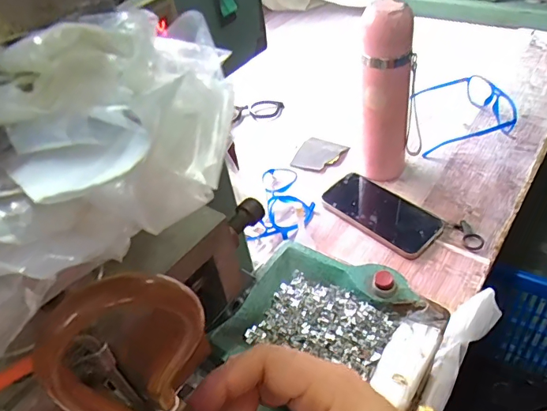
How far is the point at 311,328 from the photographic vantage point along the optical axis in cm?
42.2

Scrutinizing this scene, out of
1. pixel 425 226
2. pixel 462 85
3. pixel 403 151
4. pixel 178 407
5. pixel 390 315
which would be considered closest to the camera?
pixel 178 407

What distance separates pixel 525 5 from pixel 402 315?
2.808 feet

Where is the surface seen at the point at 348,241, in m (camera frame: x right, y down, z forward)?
(0.099, 0.047, 0.582)

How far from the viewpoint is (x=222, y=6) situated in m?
0.247

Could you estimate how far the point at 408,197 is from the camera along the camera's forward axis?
2.018ft

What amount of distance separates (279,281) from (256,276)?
2.4 centimetres

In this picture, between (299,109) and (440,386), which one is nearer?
(440,386)

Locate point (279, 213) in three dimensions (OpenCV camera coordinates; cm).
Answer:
(0.8, 1.0, 61.6)

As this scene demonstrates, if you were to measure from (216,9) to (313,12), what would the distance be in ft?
3.142

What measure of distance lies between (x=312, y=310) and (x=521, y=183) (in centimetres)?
37.8

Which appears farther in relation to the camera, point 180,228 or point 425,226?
point 425,226

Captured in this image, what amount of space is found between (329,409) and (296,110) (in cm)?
60.3

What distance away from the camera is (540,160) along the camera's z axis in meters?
0.641

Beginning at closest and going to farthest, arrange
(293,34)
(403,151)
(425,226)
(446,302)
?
(446,302) < (425,226) < (403,151) < (293,34)

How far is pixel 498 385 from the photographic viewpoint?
36.60 inches

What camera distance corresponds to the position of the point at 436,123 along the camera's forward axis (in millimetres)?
776

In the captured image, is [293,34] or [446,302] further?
[293,34]

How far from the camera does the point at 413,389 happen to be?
1.186 feet

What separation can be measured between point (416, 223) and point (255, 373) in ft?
1.314

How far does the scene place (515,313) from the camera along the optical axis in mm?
963

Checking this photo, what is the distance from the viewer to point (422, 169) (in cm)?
65.5

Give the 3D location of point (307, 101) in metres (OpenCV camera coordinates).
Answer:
(0.056, -0.171, 0.734)
